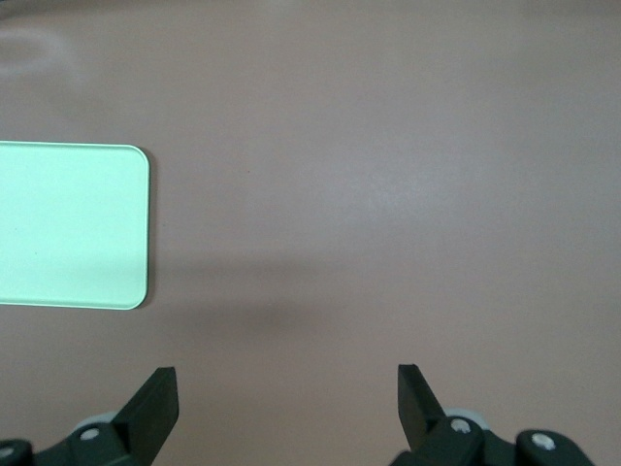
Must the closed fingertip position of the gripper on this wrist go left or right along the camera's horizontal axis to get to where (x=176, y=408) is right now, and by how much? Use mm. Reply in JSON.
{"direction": "left", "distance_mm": 44}

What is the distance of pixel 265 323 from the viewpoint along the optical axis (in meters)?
0.608

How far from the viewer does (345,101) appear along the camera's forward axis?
0.589 m

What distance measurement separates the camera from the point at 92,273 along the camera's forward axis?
0.611 meters

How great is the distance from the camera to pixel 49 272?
2.012ft

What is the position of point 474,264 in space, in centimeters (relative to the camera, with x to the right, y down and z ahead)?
(25.6, 4.7, 59.1)

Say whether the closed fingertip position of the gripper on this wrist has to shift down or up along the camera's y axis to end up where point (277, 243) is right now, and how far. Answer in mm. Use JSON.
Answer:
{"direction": "up", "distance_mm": 46}

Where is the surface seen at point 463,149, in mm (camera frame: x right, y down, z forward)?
(235, -132, 585)

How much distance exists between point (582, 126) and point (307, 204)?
0.444 meters

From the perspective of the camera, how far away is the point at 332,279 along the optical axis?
601mm

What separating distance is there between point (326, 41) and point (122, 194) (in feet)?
1.335

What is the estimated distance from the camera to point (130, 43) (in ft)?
1.963

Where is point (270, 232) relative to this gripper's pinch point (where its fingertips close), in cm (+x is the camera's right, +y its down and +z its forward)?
(-5.7, -6.3, 43.8)

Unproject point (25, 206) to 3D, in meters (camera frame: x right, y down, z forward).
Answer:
(-0.471, -0.046, 0.610)

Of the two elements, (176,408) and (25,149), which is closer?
(176,408)

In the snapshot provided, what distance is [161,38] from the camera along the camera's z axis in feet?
1.955

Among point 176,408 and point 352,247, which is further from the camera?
point 352,247

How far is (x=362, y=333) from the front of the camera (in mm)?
602

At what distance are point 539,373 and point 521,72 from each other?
475 millimetres

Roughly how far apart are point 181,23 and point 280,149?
0.257m

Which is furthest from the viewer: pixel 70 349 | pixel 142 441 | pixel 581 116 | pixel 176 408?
pixel 70 349

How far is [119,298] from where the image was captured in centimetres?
61.1

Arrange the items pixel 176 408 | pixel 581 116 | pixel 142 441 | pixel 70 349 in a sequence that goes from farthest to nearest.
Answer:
pixel 70 349 > pixel 581 116 > pixel 176 408 > pixel 142 441

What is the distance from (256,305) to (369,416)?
256 millimetres

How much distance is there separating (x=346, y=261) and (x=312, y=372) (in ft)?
0.618

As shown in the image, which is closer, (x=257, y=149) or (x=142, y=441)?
(x=142, y=441)

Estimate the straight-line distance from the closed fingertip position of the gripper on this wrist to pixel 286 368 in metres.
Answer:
0.474
